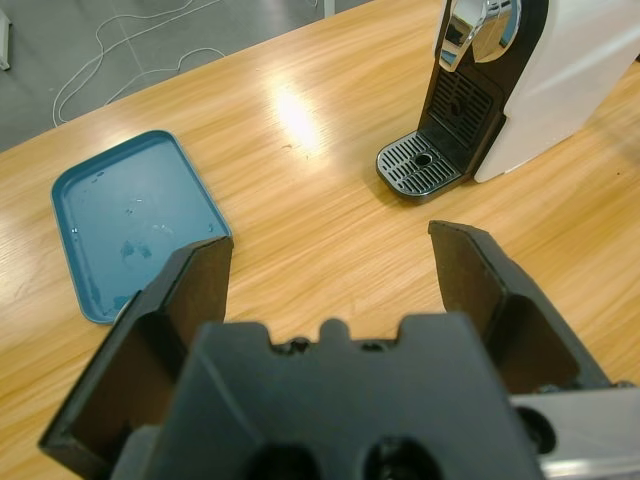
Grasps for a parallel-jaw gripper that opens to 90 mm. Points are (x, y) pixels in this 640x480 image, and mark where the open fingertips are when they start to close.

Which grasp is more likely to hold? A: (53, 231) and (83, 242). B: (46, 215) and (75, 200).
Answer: B

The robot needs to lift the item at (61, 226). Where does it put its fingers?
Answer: [[53, 220], [72, 211]]

